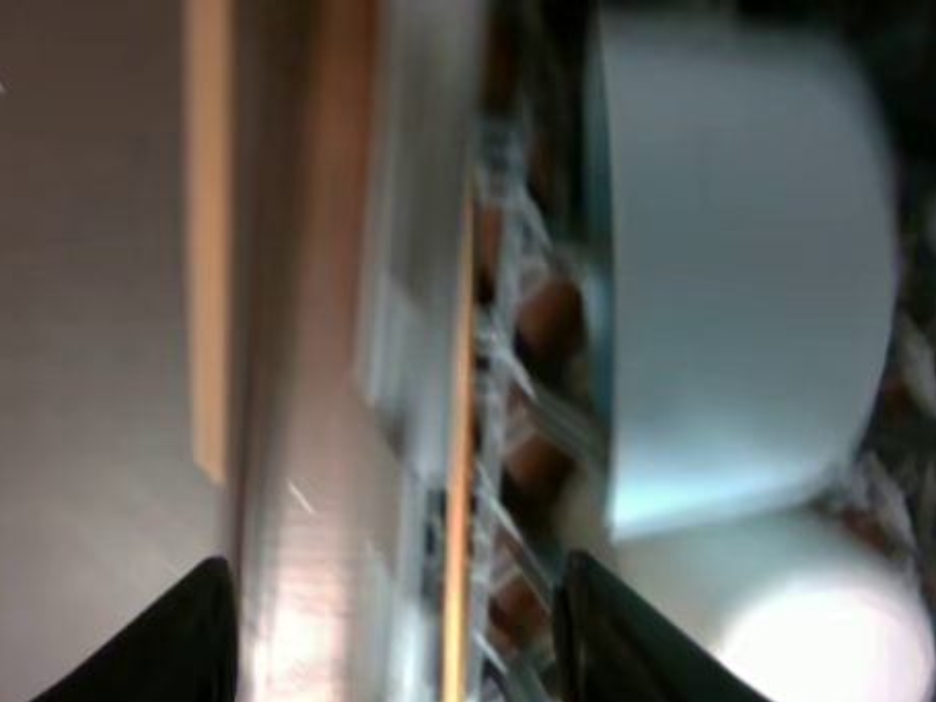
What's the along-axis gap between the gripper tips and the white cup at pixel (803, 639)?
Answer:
1.6 in.
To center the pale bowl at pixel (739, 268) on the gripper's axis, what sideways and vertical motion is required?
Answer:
Right: 2.4 in, up: 1.5 in.
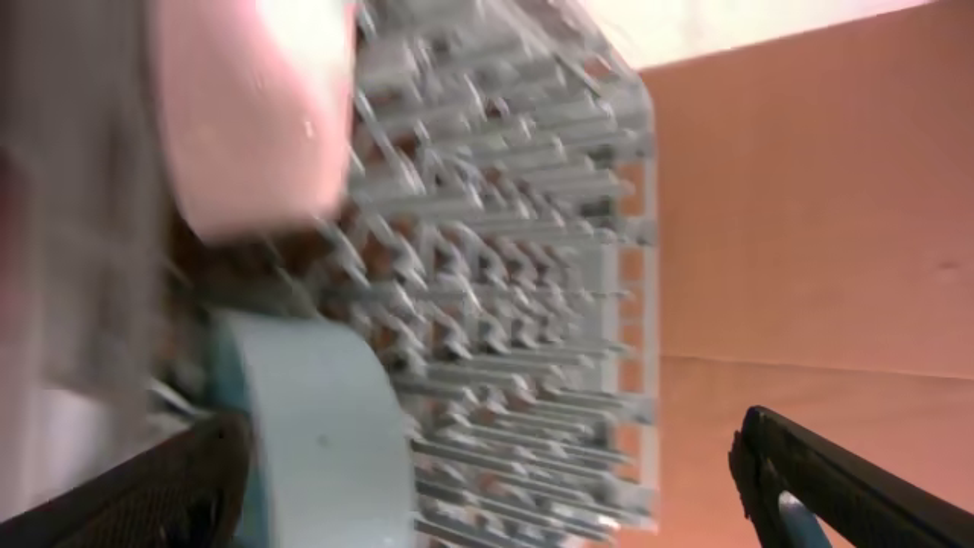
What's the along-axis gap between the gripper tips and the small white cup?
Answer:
2.9 in.
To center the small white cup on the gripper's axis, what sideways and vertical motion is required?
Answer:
Left: 2.7 in, up: 2.2 in.
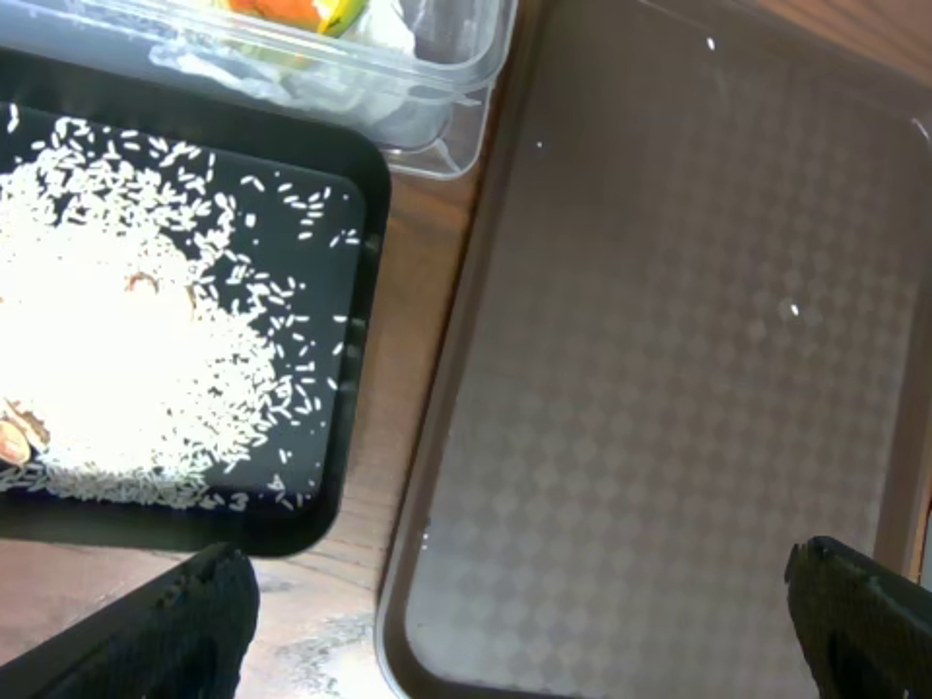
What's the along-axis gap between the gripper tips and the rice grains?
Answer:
7.2 in.
